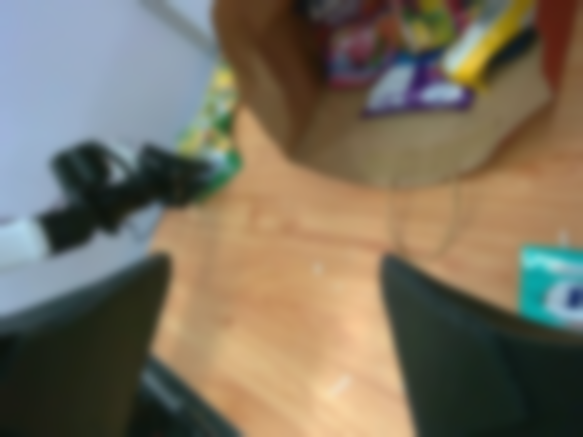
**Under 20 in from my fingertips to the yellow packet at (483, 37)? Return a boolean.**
True

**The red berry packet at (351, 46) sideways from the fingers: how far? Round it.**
Right: 3 in.

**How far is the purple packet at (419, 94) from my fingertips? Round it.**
13 in.

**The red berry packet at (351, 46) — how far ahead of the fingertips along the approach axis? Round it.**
15 in.

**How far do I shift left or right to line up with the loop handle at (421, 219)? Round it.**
Right: 6 in.

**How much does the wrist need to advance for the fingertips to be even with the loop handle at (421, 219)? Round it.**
6 in.

